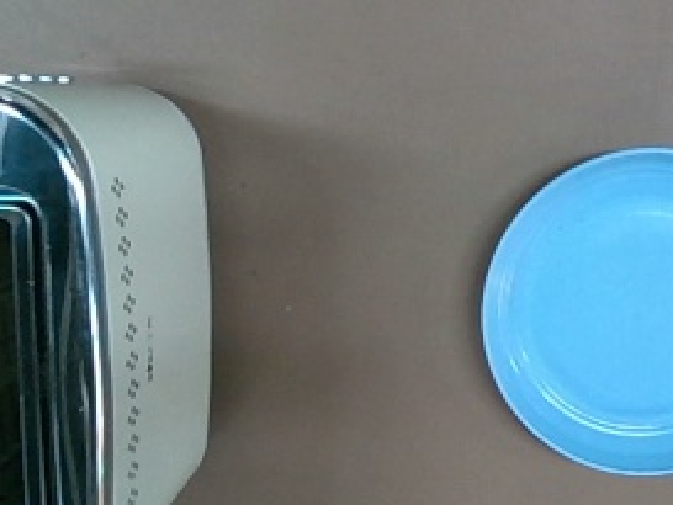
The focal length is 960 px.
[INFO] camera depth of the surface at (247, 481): 61.6 cm
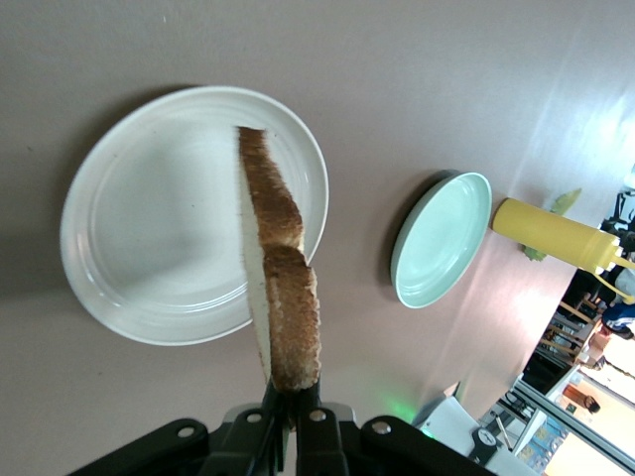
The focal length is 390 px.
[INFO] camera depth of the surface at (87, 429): 30.9 cm
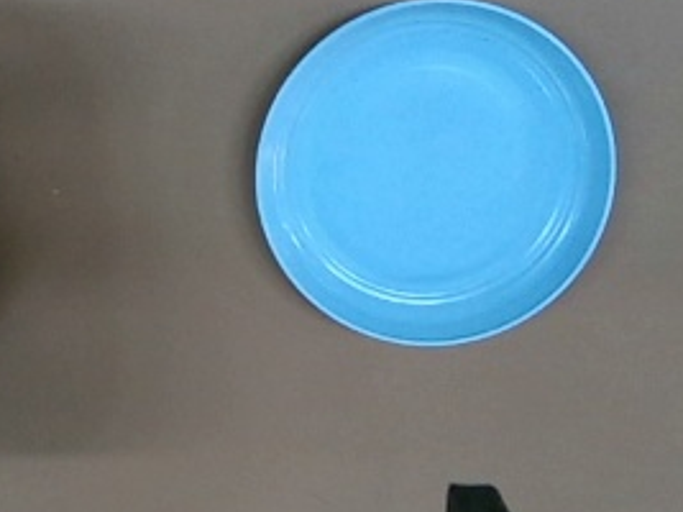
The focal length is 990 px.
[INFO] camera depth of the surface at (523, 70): 55.2 cm
